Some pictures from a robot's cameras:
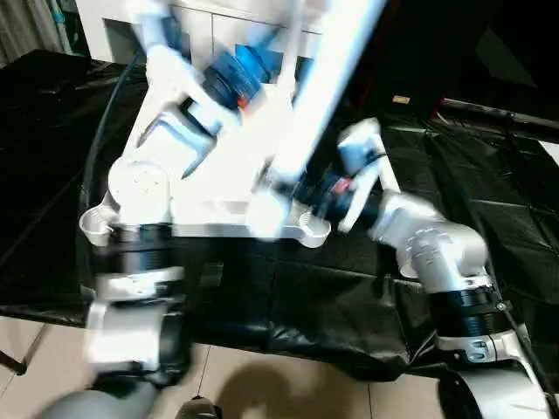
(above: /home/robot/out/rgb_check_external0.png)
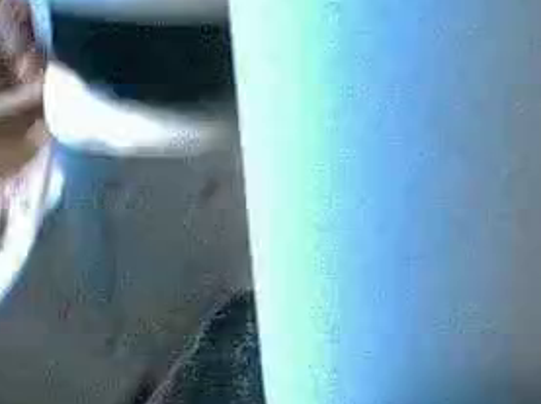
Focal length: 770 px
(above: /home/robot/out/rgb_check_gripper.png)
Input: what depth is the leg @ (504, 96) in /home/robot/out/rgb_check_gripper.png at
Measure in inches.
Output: about 2.1 in
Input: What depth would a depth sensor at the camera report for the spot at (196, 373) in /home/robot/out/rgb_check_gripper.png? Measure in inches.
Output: about 3.3 in
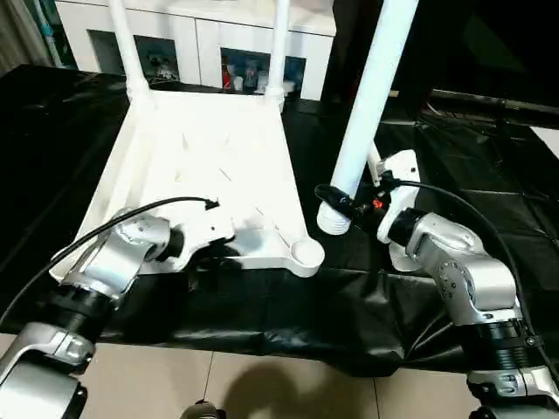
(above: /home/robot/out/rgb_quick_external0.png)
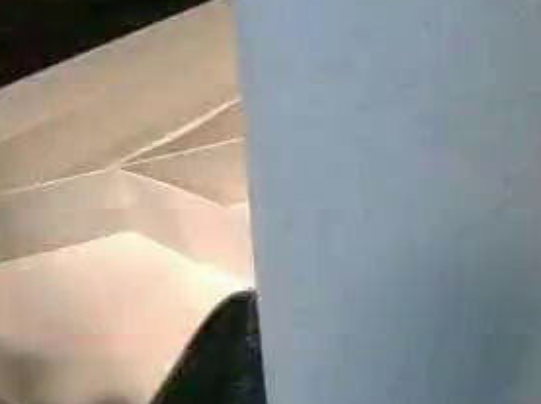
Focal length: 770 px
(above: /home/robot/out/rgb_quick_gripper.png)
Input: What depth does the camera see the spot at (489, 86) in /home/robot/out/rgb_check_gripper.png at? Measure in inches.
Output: about 2.1 in
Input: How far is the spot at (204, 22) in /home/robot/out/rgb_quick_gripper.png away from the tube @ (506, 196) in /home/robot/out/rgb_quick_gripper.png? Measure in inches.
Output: about 18.4 in
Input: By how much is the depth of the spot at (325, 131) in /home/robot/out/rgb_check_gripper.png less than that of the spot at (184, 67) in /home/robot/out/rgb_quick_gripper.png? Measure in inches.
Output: 16.3 in
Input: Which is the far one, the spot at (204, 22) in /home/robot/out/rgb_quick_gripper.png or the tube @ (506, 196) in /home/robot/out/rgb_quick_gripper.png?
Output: the spot at (204, 22) in /home/robot/out/rgb_quick_gripper.png
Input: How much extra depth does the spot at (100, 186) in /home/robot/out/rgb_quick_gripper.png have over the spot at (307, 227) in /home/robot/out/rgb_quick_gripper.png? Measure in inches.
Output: about 11.8 in
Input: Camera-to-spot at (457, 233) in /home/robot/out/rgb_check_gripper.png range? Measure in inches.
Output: about 2.3 in
